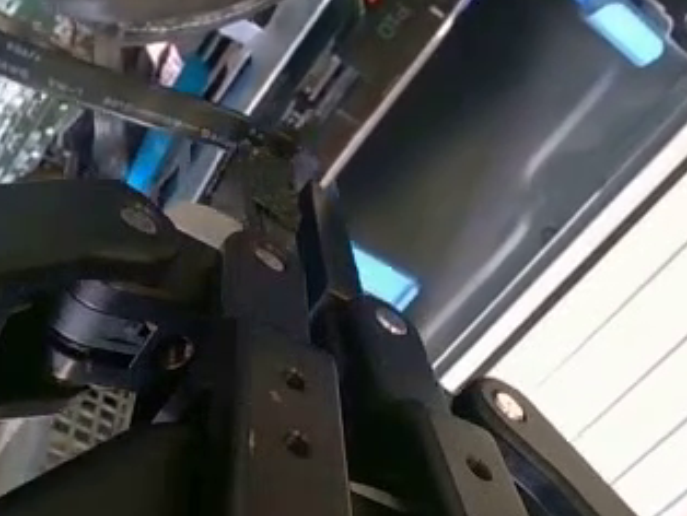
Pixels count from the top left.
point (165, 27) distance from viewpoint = 12.8 centimeters
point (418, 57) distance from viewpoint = 17.7 centimeters
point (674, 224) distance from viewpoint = 39.0 centimeters
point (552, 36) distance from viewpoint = 23.9 centimeters
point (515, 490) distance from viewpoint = 9.4 centimeters
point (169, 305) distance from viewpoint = 10.5 centimeters
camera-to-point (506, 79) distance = 24.7 centimeters
